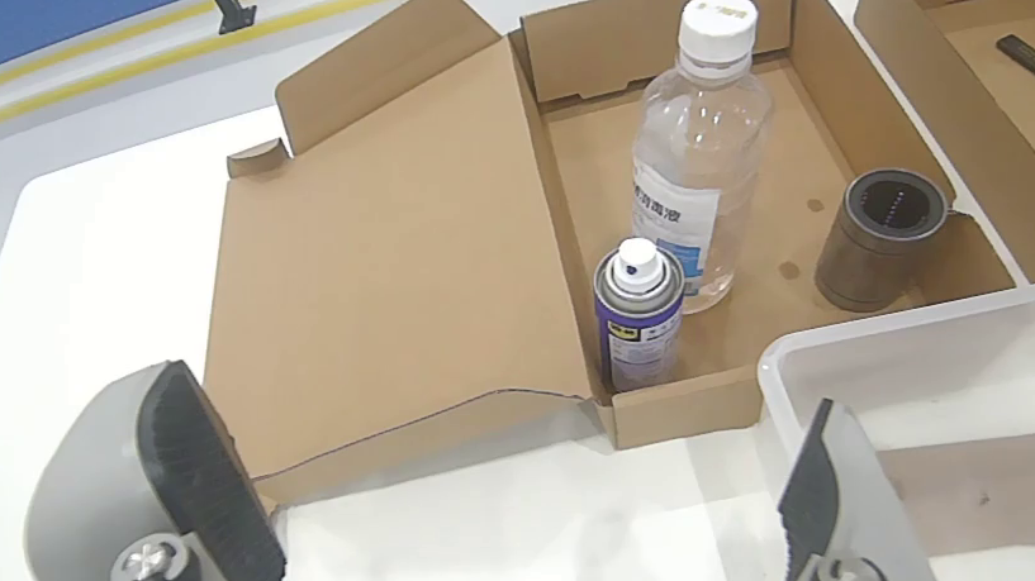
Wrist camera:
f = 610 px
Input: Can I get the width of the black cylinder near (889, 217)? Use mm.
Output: 48 mm.
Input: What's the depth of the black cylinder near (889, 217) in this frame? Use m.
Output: 0.335 m.
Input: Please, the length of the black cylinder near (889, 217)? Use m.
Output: 0.081 m.
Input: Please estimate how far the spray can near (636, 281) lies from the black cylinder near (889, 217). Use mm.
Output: 170 mm.
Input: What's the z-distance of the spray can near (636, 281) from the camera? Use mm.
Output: 282 mm.
